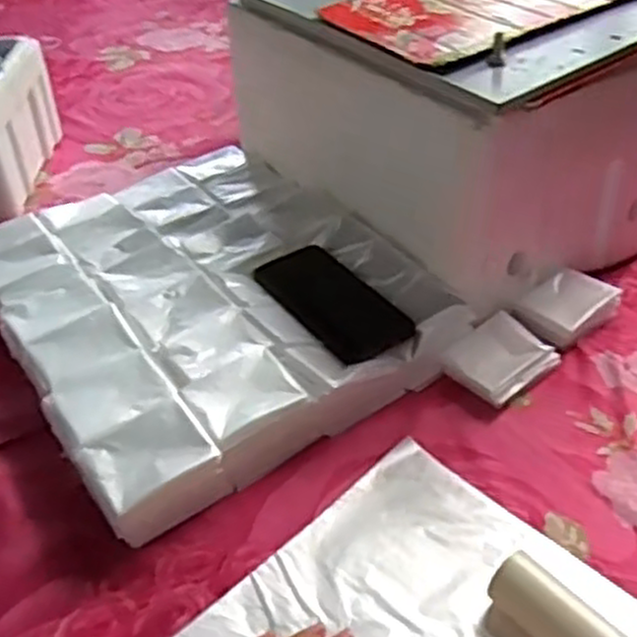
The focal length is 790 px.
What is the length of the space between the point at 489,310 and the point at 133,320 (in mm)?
331

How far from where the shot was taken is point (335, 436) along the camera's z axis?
26.22 inches

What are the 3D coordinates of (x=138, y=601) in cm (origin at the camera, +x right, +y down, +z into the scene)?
(-12.6, 19.7, 56.1)

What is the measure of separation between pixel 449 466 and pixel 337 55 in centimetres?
40.0

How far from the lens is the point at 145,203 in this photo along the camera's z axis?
0.922m

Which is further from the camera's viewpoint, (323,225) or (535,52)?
(323,225)

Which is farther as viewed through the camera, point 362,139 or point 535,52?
point 362,139

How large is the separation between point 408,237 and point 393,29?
7.60 inches

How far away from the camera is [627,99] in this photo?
702 mm

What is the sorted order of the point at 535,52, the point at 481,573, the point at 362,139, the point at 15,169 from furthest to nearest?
the point at 15,169, the point at 362,139, the point at 535,52, the point at 481,573

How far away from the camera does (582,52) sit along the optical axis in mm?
650

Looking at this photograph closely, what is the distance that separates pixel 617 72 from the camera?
2.143 ft

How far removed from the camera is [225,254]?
783 millimetres

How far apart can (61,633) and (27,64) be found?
2.559 ft

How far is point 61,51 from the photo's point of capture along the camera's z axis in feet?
4.846

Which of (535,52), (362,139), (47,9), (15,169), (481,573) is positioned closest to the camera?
(481,573)

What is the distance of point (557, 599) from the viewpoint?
499 millimetres

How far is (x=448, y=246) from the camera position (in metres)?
0.709

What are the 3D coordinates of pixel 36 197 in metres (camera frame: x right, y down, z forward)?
(-0.366, -0.158, 1.029)

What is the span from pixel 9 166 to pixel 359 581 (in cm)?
70.5

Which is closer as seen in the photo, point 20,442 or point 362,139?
point 20,442

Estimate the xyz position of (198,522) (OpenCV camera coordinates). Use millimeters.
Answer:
(-92, 156, 612)

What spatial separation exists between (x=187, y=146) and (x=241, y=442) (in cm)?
65.1
